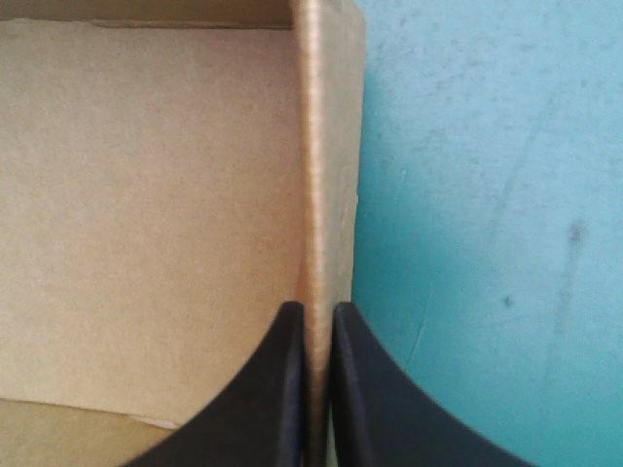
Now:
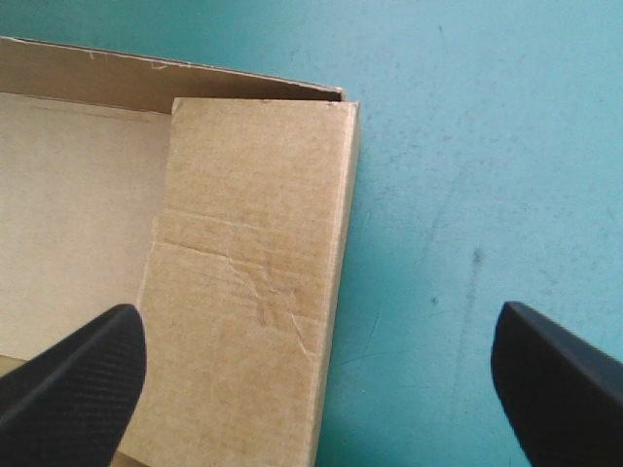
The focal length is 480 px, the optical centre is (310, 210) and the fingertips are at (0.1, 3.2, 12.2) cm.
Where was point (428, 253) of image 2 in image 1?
[499, 229]
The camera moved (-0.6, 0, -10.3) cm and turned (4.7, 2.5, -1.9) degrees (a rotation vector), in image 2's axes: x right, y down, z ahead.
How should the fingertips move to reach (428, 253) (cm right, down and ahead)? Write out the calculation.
Match in image 1: (499, 229)
Lens distortion: small
With the camera's turn undone = (499, 229) rotated by (-4.7, -2.5, 1.9) degrees = (475, 274)
Shift in x = 475 - 428 = 47 px
Pixels from centre = 475 - 310 = 165 px
Depth = (focal length · move right - pixels from centre · move ahead) / shift = (480 · (-0.6) - 165 · (-10.3)) / 47 = (-288 - (-1699.5)) / 47 = 1411.5 / 47 = 30.0 cm
Right of the camera = (x - centre x) · depth / focal length = (428 - 310) · 30.0 / 480 = 7.4 cm
Down from the camera = (y - centre y) · depth / focal length = (253 - 210) · 30.0 / 480 = 2.7 cm
Offset = (right, down, depth) - fingertips = (7.4, 2.7, 30.0) - (0.1, 3.2, 12.2) = (7.3, -0.5, 17.8) cm
Between the fingers? no
